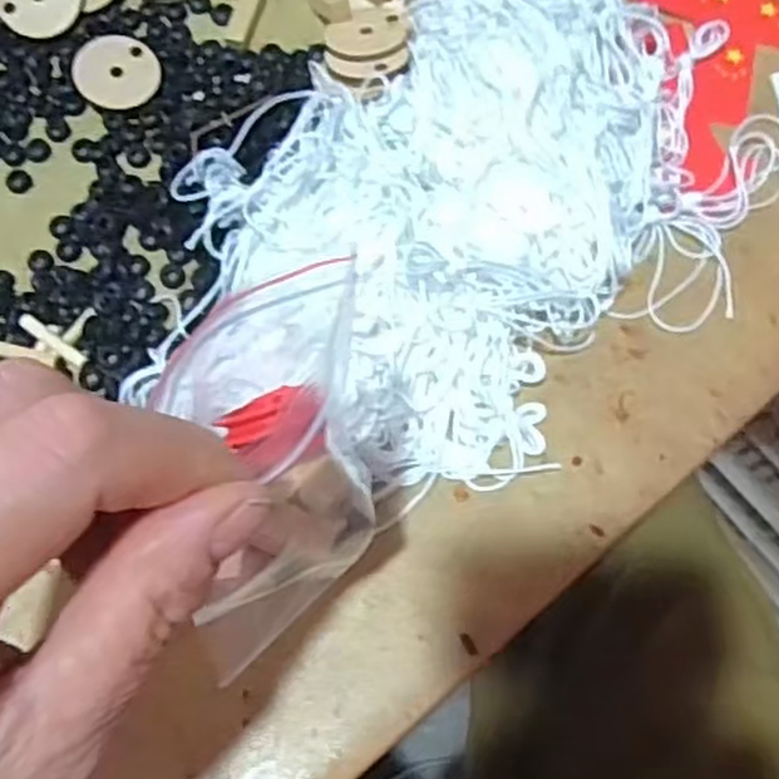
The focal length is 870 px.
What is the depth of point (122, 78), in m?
0.359
